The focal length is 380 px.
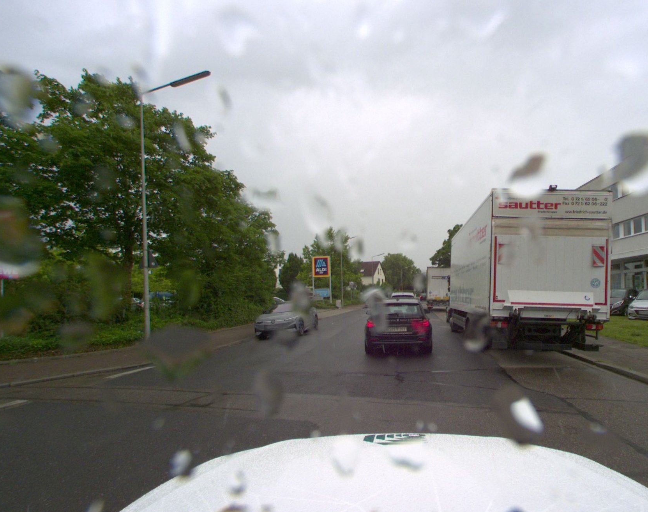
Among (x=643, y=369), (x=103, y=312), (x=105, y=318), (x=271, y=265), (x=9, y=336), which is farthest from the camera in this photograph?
(x=271, y=265)

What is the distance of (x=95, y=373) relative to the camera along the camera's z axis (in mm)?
9339

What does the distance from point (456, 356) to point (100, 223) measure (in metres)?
17.2

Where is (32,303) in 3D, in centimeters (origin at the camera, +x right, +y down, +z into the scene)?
(-835, 147, 1268)

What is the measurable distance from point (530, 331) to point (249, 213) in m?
19.3

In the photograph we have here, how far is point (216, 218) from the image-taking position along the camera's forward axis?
23.2 metres

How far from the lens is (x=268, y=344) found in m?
13.0

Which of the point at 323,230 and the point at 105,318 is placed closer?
the point at 105,318

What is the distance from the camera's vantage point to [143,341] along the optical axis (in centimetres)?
1370

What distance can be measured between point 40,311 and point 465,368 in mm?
12077

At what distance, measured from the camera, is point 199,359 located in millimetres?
10385

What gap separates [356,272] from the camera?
65333 mm

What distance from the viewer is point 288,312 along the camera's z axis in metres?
15.8

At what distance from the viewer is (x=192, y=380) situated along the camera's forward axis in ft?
24.5

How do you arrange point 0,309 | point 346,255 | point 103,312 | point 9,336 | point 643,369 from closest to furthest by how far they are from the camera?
1. point 643,369
2. point 9,336
3. point 0,309
4. point 103,312
5. point 346,255

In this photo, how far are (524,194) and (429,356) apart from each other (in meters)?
4.30

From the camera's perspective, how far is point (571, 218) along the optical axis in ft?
24.3

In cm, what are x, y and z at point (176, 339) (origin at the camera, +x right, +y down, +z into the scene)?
(-538, 316, 1518)

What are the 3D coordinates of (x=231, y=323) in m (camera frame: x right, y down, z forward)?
(-4.45, 3.41, 19.87)

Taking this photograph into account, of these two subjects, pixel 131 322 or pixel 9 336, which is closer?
pixel 9 336

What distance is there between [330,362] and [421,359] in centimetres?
216

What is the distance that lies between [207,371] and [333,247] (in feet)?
156

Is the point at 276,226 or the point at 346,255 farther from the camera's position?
the point at 346,255
